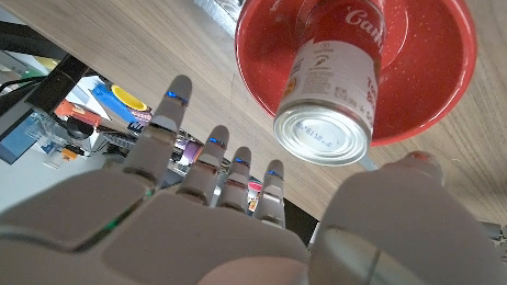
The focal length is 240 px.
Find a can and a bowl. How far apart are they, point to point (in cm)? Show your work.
Can: pixel (336, 88), depth ~ 13.6 cm
Bowl: pixel (436, 48), depth ~ 16.6 cm
Offset across the image ~ 8.2 cm
Depth offset = 16.6 - 13.6 = 3.0 cm
Total distance = sqrt(offset across the image**2 + depth offset**2) = sqrt(8.2**2 + 3.0**2) = 8.7 cm
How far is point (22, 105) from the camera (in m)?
0.457
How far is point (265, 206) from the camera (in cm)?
13.2
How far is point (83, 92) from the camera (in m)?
0.732
